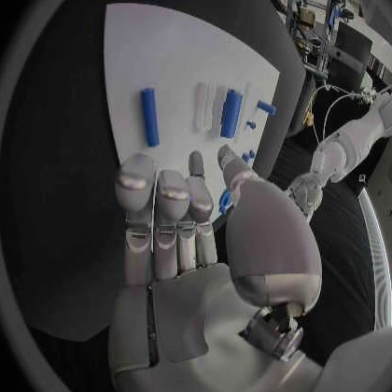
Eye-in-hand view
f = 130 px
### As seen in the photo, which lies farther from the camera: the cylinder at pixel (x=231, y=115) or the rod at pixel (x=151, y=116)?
cylinder

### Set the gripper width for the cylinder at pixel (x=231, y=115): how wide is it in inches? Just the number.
1.0

